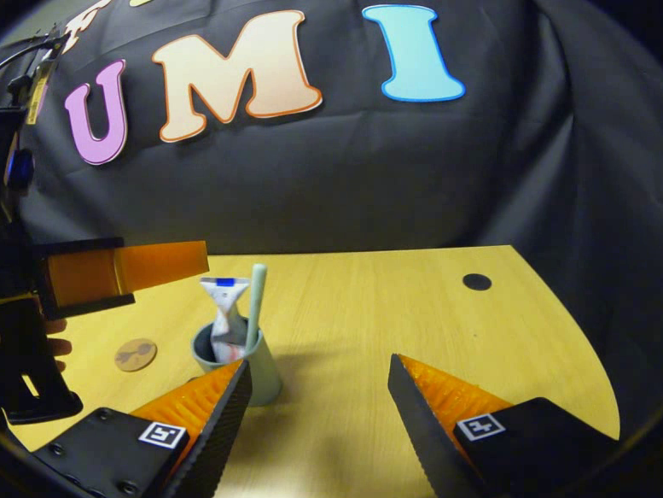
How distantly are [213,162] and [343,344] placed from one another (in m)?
0.493

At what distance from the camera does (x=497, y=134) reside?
1.477ft

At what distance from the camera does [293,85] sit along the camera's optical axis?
0.449m

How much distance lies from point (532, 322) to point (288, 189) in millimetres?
545

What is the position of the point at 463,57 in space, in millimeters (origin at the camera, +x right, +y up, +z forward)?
(276, 438, 372)

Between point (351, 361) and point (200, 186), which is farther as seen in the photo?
point (200, 186)

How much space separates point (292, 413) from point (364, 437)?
0.089 metres

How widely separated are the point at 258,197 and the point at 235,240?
0.471 ft

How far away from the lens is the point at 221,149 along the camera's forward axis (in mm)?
522

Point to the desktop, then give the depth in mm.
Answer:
[370, 307], 428 mm

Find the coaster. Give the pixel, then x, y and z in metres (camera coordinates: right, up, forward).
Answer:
(136,354), at (-0.323, -0.203, 0.337)

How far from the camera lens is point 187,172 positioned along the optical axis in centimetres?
54.5

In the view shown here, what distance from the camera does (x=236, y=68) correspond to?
42.4 centimetres

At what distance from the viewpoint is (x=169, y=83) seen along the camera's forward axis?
418 mm

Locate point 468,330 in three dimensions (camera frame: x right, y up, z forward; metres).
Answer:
(0.201, -0.134, 0.347)

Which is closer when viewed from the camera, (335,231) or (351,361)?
(351,361)

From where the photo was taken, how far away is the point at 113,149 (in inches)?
17.93

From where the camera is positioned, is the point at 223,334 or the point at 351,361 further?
the point at 351,361

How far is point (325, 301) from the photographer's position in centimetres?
45.8
